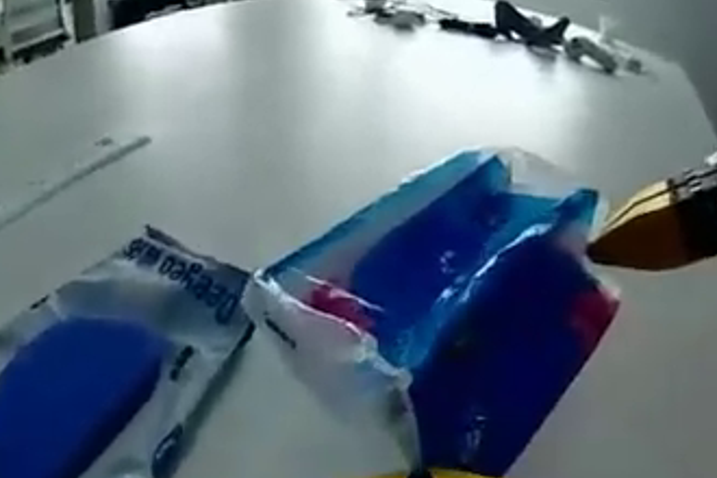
Q: If the blue plastic pack at pixel 448,311 were picked up and set down right beside the long white strip at pixel 105,153, would it have moved mostly away from the camera or toward the camera?
A: away from the camera
Q: Sorting the blue plastic pack at pixel 448,311 and the long white strip at pixel 105,153 by pixel row counted from the top, largest first, which ends up first in the list: the blue plastic pack at pixel 448,311 or the long white strip at pixel 105,153?
A: the blue plastic pack
Q: To help someone find the long white strip at pixel 105,153, should I tell them to look right of the blue plastic pack at pixel 448,311 in the image?
A: no
